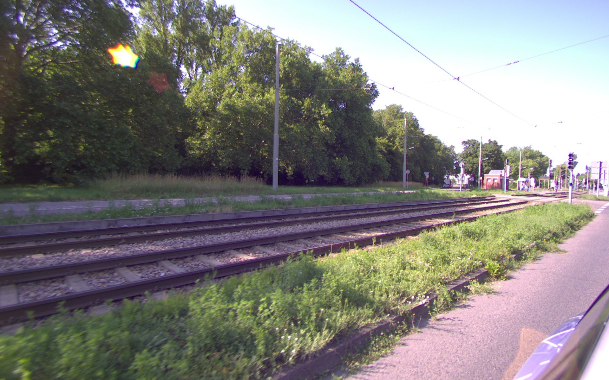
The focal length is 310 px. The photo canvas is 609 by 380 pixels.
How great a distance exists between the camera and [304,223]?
32.2 ft

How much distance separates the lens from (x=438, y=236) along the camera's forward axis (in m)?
7.13

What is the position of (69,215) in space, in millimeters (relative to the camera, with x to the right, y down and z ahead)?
(-6008, 729, 8182)

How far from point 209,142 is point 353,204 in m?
26.9

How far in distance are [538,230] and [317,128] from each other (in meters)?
34.1

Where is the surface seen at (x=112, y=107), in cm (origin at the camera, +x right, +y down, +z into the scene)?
(-1282, -515, 2142)

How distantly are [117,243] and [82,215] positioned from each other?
3.28m

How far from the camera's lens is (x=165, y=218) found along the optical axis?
30.0 ft

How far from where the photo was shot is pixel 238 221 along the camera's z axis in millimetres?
10010

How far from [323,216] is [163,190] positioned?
27.3 ft

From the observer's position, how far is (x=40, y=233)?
7.17 meters

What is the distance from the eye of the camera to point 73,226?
25.0ft

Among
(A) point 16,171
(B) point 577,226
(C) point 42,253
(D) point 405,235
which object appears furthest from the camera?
(A) point 16,171

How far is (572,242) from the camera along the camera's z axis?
28.5ft

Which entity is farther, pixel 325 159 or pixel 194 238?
pixel 325 159

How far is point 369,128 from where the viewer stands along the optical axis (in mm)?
48782

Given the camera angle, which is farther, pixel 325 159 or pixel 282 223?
pixel 325 159

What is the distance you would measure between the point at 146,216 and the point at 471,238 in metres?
8.38

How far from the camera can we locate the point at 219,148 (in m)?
38.1

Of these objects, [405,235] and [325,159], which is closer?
[405,235]

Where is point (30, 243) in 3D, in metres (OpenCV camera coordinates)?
(-5.47, 1.12, 6.38)

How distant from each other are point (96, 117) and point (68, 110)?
4.30 m

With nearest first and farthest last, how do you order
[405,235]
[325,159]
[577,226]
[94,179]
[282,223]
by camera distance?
1. [405,235]
2. [282,223]
3. [577,226]
4. [94,179]
5. [325,159]
